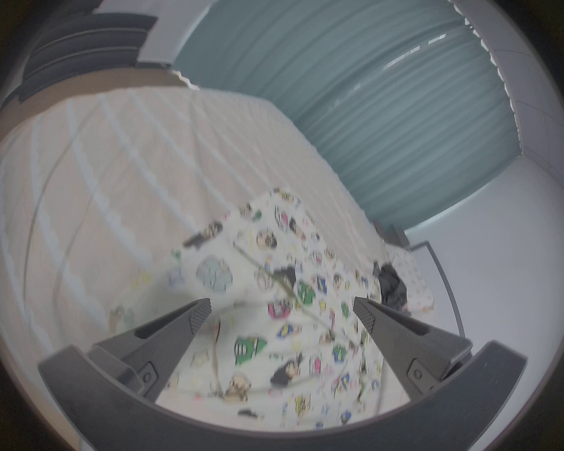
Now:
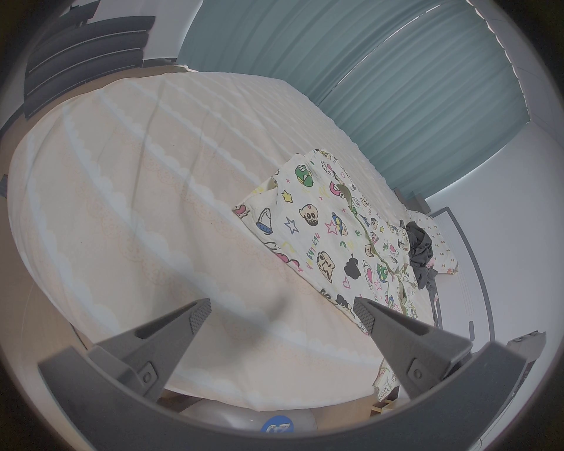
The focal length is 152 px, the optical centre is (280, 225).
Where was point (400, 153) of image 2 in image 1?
[383, 185]
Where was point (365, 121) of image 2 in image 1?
[350, 151]
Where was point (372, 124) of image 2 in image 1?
[357, 154]
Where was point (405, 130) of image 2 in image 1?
[390, 162]
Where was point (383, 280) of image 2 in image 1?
[335, 360]
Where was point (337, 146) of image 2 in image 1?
[310, 179]
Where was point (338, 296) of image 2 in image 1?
[244, 410]
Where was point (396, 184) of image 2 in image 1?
[376, 215]
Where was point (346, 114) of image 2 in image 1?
[331, 141]
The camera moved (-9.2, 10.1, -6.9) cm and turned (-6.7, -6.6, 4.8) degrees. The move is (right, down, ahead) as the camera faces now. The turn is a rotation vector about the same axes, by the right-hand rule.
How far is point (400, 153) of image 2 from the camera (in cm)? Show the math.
In image 1: (383, 185)
Lens distortion: too large to triangulate
Depth ~ 122.2 cm
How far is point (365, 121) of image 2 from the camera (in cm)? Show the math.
In image 1: (350, 151)
Lens distortion: too large to triangulate
Depth ~ 113.7 cm
